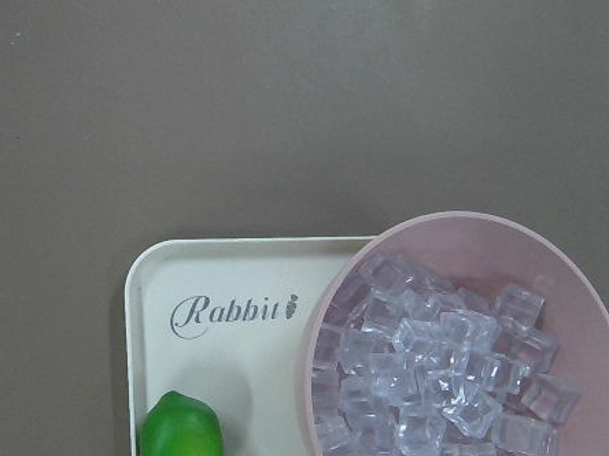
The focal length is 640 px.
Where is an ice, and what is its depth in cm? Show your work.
Position in the image: (549, 396)
Opposite edges: (539, 415), (560, 377)
Size in the image = √((560 − 539)² + (415 − 377)²) = 43 px
Actual size ≈ 2.8 cm
Depth = focal length × actual size / size in the image = 640 × 2.8 / 43 = 41.7 cm
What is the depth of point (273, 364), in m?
0.419
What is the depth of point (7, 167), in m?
0.397
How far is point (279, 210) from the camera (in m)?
0.437
